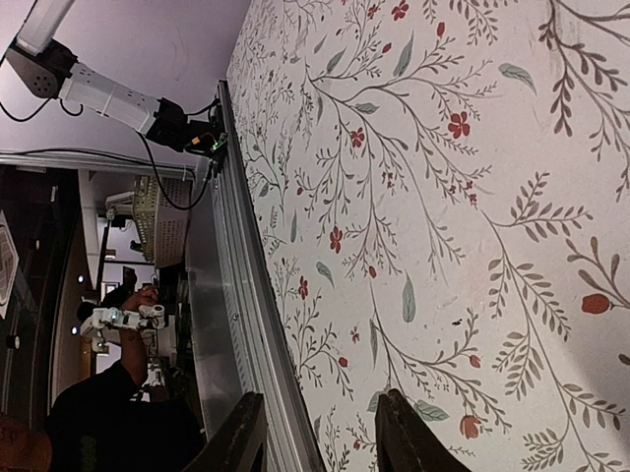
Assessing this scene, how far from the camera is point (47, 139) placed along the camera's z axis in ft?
2.337

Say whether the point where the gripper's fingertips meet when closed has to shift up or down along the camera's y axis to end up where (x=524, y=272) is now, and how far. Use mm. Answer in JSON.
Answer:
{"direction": "up", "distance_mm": 37}

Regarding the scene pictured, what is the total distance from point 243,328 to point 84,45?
75.1cm

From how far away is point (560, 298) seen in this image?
0.328ft

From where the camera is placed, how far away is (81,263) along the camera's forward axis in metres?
4.026

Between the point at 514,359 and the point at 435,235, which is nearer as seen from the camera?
the point at 514,359

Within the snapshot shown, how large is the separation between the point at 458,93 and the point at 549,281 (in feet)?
0.326

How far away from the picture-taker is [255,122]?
44.6 cm

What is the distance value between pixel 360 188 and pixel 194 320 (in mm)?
718

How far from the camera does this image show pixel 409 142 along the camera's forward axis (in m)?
0.180

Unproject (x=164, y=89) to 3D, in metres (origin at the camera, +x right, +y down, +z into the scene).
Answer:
(-0.386, -0.366, 0.741)

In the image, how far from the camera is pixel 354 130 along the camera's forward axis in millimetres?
229

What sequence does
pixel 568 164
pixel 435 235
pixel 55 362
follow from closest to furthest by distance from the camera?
pixel 568 164 < pixel 435 235 < pixel 55 362

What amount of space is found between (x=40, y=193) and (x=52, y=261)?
35.51 inches

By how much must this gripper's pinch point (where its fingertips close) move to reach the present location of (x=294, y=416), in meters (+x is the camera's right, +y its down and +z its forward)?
(-0.023, 0.124, 0.198)

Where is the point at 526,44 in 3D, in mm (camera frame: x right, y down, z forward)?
(92, -83, 111)

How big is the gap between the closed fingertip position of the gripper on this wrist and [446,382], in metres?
0.081

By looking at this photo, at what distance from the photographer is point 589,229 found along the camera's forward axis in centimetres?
9.2

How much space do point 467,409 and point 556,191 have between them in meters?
0.103

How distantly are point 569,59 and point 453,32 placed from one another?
72mm

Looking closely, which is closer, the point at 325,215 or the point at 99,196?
the point at 325,215

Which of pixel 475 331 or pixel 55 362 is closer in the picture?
pixel 475 331

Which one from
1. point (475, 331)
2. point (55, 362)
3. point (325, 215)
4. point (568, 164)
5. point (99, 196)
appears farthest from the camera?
point (99, 196)

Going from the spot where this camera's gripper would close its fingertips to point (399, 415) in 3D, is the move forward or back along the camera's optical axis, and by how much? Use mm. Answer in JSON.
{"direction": "back", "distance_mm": 18}

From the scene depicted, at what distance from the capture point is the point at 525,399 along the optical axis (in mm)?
105

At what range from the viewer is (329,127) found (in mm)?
260

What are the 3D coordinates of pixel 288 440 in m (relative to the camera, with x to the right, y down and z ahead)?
(-0.028, 0.204, 0.288)
